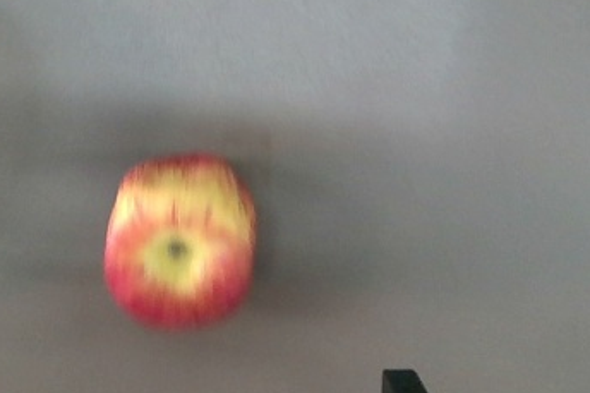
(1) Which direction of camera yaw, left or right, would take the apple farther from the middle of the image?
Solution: Right
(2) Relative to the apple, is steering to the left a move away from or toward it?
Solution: Toward
